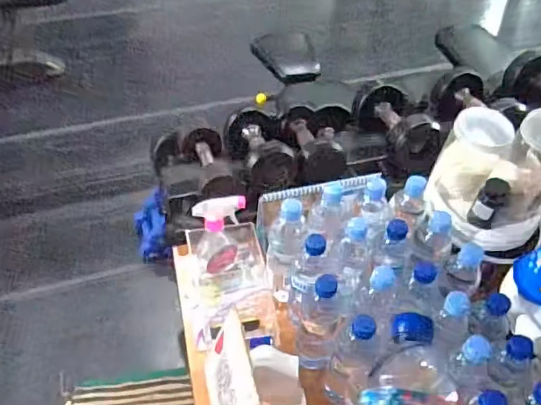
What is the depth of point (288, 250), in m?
0.855
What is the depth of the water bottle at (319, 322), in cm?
82.9
